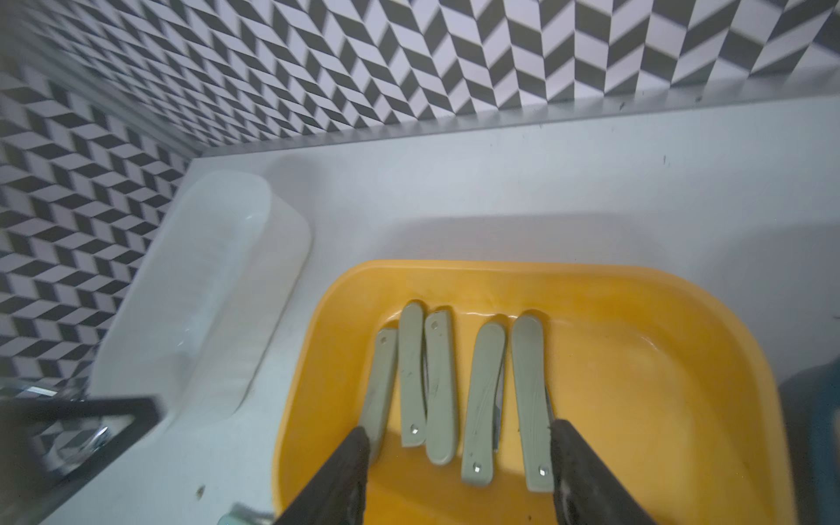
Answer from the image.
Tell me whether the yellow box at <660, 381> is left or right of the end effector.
For the yellow box at <660, 381>, it's right.
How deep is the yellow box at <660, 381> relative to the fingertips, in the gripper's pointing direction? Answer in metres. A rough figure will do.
About 0.06 metres.
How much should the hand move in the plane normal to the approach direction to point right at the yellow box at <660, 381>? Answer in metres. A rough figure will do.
Move the gripper 0.13 metres to the right and 0.04 metres down.
